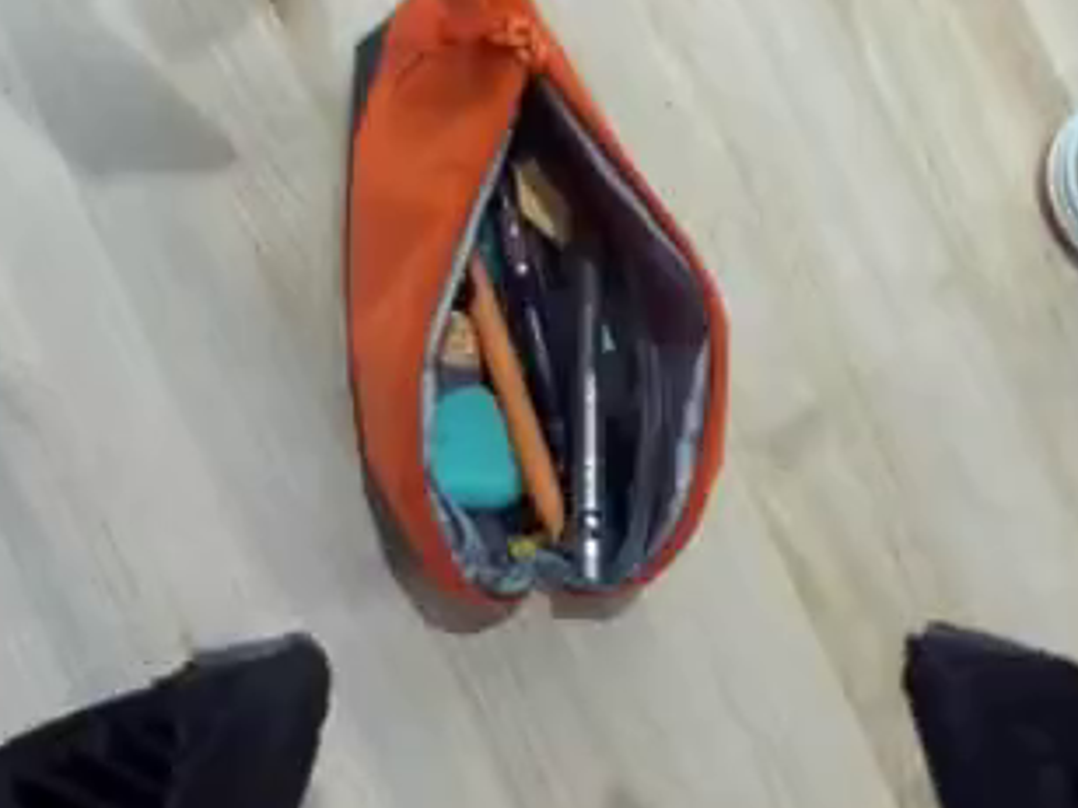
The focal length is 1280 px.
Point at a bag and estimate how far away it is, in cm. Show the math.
Position in the image: (533, 292)
Opposite edges: (348, 283), (712, 283)
Size in pixels = 712 − 348 = 364 px
True size ≈ 12.0 cm
Distance from the camera = focal length × true size / size in pixels = 1280 × 12.0 / 364 = 42.2 cm
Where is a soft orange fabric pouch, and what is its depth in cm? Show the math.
Position in the image: (470, 82)
Opposite edges: (348, 281), (712, 281)
Size in pixels = 712 − 348 = 364 px
True size ≈ 12.0 cm
Distance from the camera = focal length × true size / size in pixels = 1280 × 12.0 / 364 = 42.2 cm
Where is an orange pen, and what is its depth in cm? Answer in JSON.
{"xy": [502, 362], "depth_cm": 42.8}
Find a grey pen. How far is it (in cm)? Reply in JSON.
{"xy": [586, 456], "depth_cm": 42.7}
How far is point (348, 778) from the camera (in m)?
0.438
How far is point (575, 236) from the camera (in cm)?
45.0
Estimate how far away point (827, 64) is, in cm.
53.9
